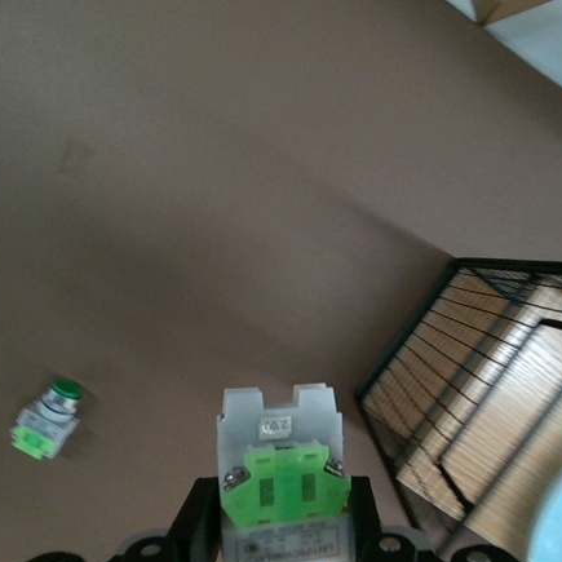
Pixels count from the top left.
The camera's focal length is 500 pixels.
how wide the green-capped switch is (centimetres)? Around 4.2 centimeters across.
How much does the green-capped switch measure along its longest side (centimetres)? Looks like 6.9 centimeters.
